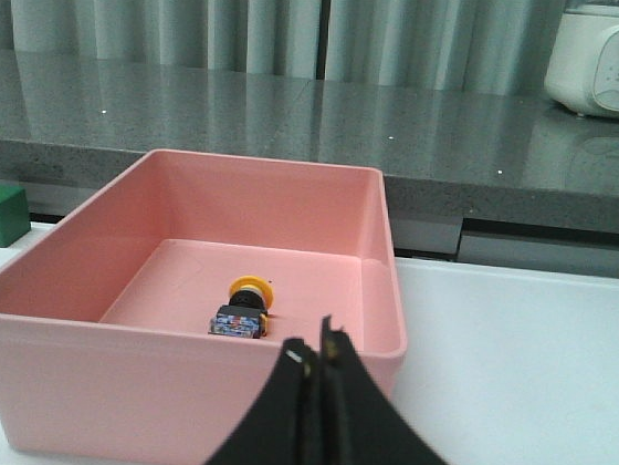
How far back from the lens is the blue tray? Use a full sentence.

I can't tell, because I don't see any blue tray.

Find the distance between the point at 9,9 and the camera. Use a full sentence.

The photo places the point at 9,9 at a depth of 47.3 inches.

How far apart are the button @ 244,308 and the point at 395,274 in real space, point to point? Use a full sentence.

The distance of the button @ 244,308 from the point at 395,274 is about 5.3 inches.

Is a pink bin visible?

yes

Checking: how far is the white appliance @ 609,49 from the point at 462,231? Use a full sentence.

The estimated distance from the point at 462,231 to the white appliance @ 609,49 is 18.9 inches.

